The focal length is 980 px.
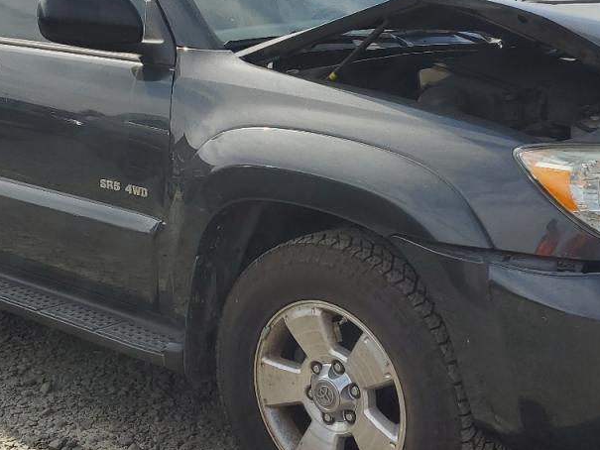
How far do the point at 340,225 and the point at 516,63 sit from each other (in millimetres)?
759

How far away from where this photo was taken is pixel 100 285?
310 cm

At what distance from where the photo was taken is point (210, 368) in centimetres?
288

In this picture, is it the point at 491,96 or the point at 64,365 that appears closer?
the point at 491,96

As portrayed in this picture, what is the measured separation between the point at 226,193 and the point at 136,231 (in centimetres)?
41

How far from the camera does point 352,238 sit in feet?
8.09

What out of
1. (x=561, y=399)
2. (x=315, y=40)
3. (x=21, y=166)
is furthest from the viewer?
(x=21, y=166)

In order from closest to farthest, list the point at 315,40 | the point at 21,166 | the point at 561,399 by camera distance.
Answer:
the point at 561,399, the point at 315,40, the point at 21,166

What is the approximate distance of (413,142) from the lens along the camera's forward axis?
237 centimetres

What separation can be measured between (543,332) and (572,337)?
0.21ft

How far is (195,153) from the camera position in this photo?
2728 mm

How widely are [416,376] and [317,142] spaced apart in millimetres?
637

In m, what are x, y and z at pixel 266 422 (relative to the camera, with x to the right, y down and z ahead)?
(-0.09, 0.54, 2.66)

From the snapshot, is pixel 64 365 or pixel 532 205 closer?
pixel 532 205

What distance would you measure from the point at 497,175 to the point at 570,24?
1.51 feet

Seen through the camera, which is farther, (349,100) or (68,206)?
(68,206)

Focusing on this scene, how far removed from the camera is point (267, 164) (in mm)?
2548

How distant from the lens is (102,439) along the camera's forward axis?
3210mm

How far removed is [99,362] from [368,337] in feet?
5.63

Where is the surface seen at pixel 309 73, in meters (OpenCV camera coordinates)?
(0.03, -0.42, 2.72)

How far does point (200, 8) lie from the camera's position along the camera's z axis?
2.99 m

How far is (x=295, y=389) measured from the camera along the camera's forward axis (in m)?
2.59

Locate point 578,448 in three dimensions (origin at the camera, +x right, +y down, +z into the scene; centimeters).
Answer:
(65, 52, 229)
